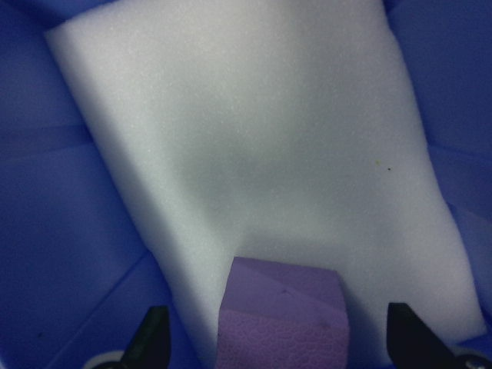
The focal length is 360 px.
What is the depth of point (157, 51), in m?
0.190
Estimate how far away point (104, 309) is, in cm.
16.1
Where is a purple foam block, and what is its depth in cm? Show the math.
Position in the image: (282, 317)
Endpoints: (220, 312), (347, 322)
Size in the image = √((347 − 220)² + (322 − 312)²) = 127 px
Real size ≈ 5.5 cm
Depth = focal length × real size ÷ size in the image = 360 × 5.5 ÷ 127 = 15.6 cm
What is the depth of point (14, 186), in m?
0.141
